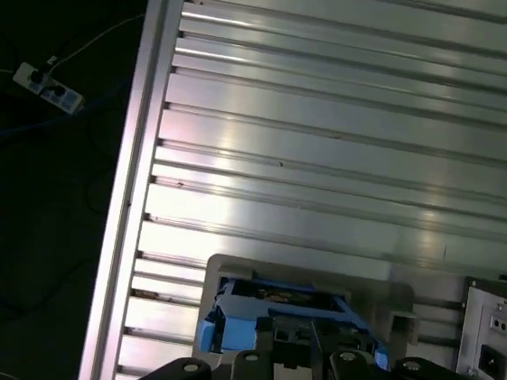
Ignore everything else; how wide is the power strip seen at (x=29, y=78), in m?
0.072m

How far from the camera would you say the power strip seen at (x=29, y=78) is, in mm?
1173mm

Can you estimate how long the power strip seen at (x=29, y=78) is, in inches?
9.6in

